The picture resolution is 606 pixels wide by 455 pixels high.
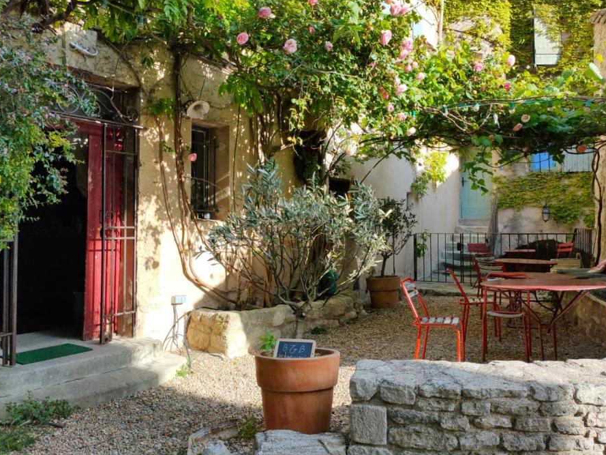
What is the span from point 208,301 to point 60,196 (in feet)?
6.81

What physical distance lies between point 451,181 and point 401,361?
1136cm

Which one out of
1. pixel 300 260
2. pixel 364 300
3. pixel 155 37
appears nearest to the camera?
pixel 300 260

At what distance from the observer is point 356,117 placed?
5750 millimetres

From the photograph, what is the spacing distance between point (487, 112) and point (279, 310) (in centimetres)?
337

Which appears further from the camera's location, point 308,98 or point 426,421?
point 308,98

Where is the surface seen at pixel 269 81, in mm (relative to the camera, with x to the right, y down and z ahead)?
(-344, -1503, 5643)

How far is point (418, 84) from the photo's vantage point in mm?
6219

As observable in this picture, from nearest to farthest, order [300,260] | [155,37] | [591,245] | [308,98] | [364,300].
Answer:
[300,260], [155,37], [308,98], [364,300], [591,245]

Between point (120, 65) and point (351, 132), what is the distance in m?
3.56

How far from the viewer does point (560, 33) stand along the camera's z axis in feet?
45.5

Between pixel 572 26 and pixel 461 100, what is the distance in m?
9.50

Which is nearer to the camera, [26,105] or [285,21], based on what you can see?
[26,105]

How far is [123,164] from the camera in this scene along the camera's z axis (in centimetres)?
530

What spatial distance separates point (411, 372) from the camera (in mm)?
2994

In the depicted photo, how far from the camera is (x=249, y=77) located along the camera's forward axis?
5.48 meters

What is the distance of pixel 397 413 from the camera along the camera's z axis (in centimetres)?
280

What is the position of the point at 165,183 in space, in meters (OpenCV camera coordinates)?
(-1.39, -0.44, 5.55)

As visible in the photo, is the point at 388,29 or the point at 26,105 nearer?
the point at 26,105

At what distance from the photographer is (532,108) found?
6.36m

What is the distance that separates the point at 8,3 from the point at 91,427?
9.54 feet

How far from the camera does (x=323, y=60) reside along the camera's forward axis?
209 inches

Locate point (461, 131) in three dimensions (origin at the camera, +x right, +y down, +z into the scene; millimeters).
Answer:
(1991, -1210, 6892)
